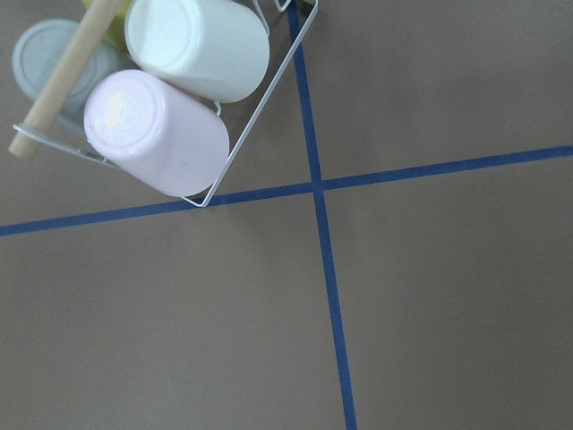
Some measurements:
What's the depth to the surface at x=462, y=410?
=> 38 centimeters
How far is the surface at x=353, y=142 from where the picture was taken?
=> 40 centimeters
How much distance separates the camera from the surface at x=367, y=171?
=> 40 centimeters
